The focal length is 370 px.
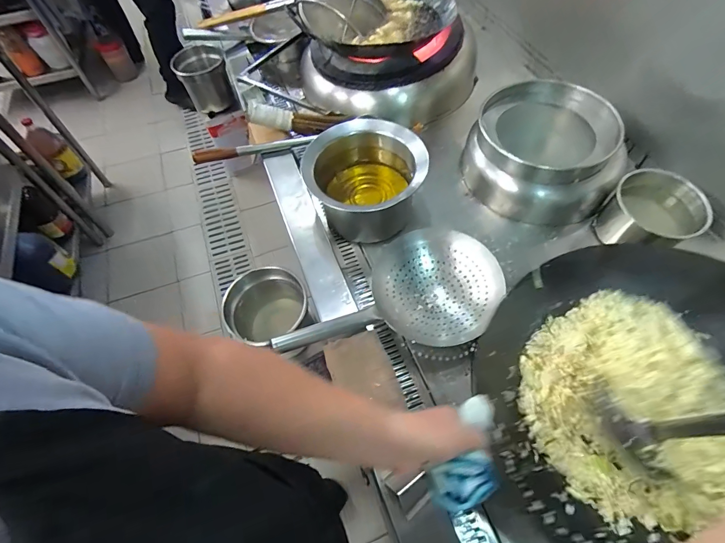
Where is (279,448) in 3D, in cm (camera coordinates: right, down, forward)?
(-8.6, 18.5, 38.3)

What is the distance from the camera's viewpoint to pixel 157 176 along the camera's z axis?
6.297ft

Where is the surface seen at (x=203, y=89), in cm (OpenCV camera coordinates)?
(-67.3, -77.3, 155.9)

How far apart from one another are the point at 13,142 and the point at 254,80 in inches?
38.45

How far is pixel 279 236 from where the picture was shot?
1704 mm

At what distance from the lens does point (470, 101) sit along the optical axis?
1.115 m

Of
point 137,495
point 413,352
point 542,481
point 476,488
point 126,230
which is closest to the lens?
point 137,495

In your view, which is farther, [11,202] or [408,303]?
[11,202]

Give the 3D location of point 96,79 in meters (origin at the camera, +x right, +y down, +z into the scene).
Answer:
(-1.580, -1.140, 2.188)

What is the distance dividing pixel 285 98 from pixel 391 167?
0.432 meters

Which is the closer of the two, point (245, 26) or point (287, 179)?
point (287, 179)

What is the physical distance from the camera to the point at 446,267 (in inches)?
30.80

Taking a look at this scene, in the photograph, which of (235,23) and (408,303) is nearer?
(408,303)

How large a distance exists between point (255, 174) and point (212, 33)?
0.737 meters

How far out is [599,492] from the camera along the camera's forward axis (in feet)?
1.540

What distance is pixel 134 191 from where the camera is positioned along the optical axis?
1849 millimetres

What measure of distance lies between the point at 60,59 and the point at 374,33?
2.011 meters

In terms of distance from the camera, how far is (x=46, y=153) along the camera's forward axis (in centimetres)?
150.5

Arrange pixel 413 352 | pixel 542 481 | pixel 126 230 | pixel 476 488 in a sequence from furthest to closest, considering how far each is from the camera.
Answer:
pixel 126 230, pixel 413 352, pixel 542 481, pixel 476 488

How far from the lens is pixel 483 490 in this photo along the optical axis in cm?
38.8

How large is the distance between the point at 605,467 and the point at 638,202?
0.583m

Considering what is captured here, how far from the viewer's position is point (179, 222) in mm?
1755

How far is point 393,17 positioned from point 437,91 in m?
0.253
